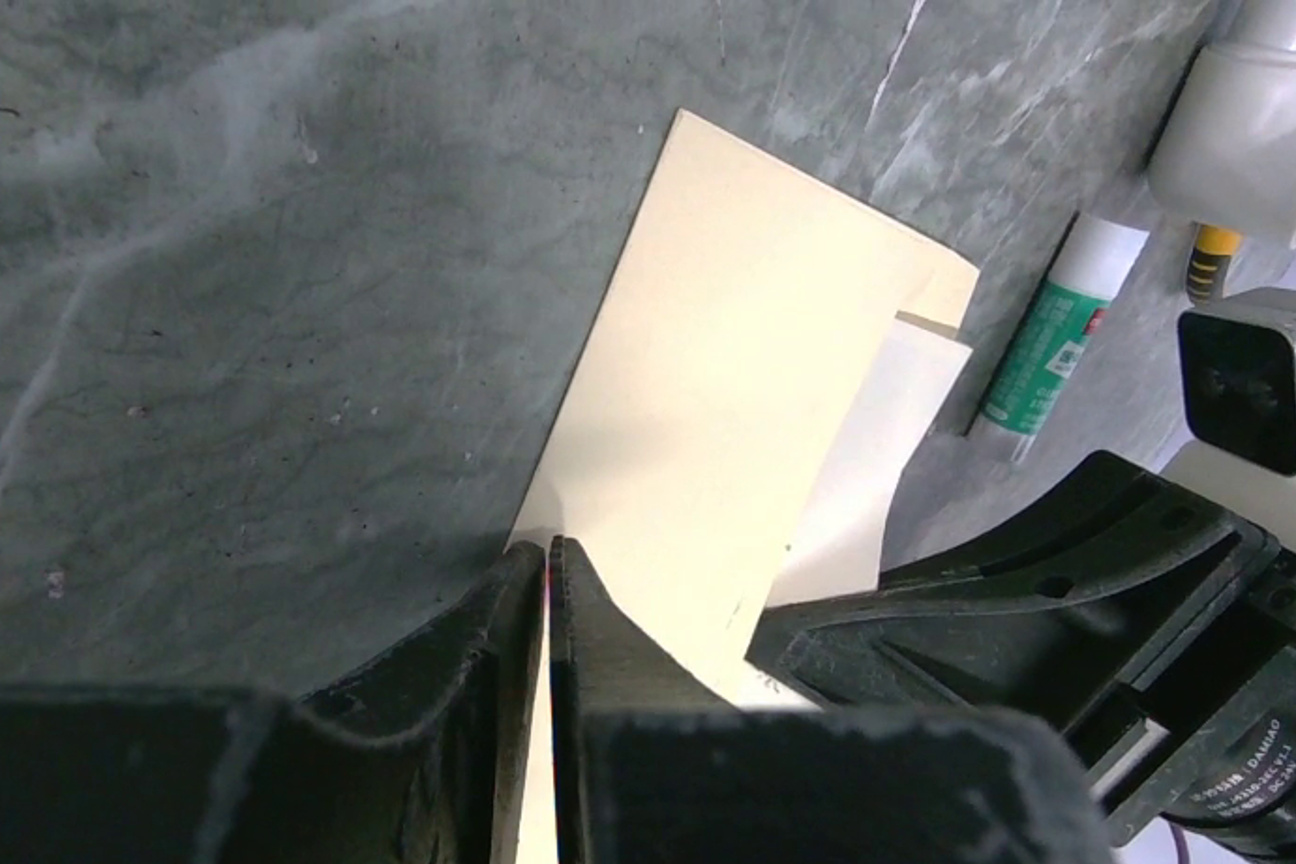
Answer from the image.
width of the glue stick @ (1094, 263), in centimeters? ~1.9 cm
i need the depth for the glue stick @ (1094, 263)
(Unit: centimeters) ~24.0 cm
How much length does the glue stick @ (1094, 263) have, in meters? ~0.078 m
